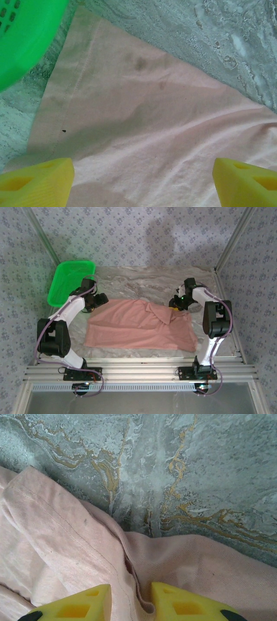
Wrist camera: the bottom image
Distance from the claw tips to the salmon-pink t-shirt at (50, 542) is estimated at 8.8cm.
